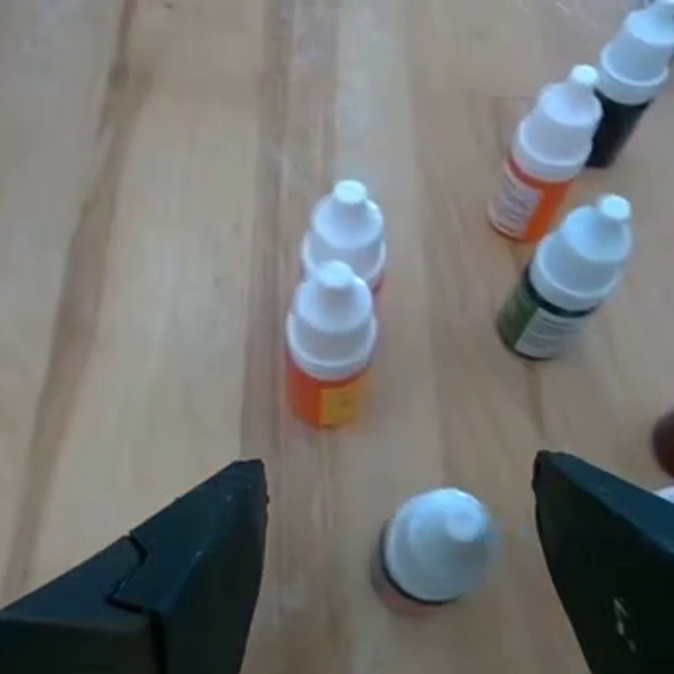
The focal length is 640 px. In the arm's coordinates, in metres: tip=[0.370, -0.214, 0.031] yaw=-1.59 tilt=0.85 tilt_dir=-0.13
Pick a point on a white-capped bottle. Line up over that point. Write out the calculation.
White-capped bottle: pixel (435, 545)
Spot straight below the gripper: (363, 526)
Gap right in the picture ≈ 0.004 m
Gap up in the picture ≈ -0.013 m
Picture right, in the arm's axes = (cos(yaw), sin(yaw)) = (cos(-1.59), sin(-1.59)) = (-0.019, -1.000)
Picture up, in the arm's axes = (-sin(yaw), cos(yaw)) = (1.000, -0.019)
Move = gap right × picture right + gap up × picture up = 0.004 × (-0.019, -1.000) + (-0.013) × (1.000, -0.019) = (-0.013, -0.004) m
Goal = tip + move = (0.370, -0.214) + (-0.013, -0.004) = (0.357, -0.218) m
Distance to move = √((-0.013)² + (-0.004)²) = 0.014 m
Already lined up (within 0.02 m)? 0.014 < 0.02, so yes
